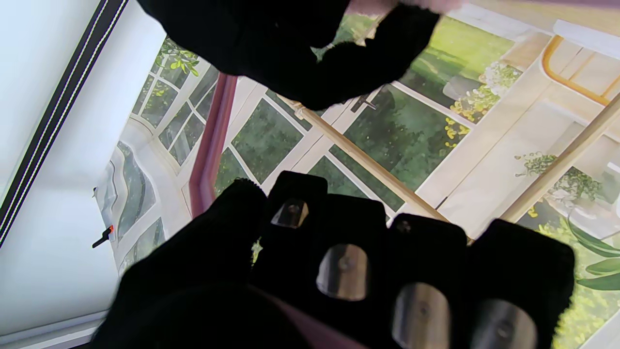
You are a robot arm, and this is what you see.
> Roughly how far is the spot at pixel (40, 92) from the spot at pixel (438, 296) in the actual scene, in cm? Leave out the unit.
131.8
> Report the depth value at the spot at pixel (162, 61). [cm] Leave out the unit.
103.5
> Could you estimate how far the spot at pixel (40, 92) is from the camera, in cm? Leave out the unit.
89.1
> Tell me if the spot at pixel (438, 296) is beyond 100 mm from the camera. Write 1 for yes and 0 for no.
0
